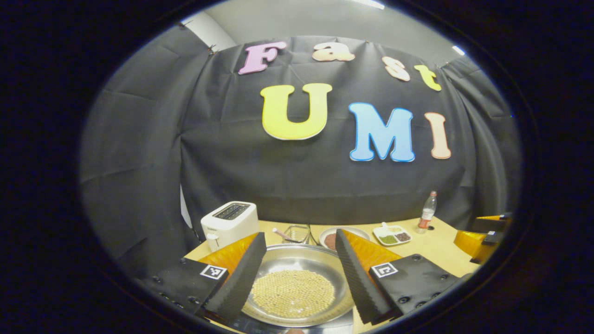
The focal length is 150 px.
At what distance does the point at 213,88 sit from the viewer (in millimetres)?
701

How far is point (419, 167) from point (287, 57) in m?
1.024

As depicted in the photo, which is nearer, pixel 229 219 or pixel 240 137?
pixel 229 219

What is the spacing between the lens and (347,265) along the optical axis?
3.29 inches

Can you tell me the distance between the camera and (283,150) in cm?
63.0

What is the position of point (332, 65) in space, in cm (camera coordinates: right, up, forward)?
(19.6, 66.4, 62.8)

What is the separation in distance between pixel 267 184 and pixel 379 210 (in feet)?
1.747

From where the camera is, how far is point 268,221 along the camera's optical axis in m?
0.656

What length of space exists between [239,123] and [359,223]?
77.7 centimetres

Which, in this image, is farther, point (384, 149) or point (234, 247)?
point (384, 149)

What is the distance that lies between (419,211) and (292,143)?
0.742 metres

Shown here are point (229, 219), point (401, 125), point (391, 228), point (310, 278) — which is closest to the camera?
point (310, 278)

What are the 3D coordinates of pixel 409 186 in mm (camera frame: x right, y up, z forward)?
(531, -91, 549)

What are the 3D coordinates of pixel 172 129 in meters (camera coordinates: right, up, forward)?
(-0.717, 0.260, 0.603)

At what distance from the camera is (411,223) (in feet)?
1.684

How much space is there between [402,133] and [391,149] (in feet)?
0.396

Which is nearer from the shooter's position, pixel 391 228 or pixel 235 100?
pixel 391 228

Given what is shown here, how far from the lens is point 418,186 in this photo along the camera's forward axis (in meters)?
0.539

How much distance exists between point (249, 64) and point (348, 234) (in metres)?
1.090

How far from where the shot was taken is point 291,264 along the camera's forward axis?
0.300 m

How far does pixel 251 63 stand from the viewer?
701 mm

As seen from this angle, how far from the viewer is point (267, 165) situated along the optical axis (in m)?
0.639

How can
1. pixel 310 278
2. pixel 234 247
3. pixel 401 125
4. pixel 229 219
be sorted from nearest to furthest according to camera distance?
pixel 234 247
pixel 310 278
pixel 229 219
pixel 401 125
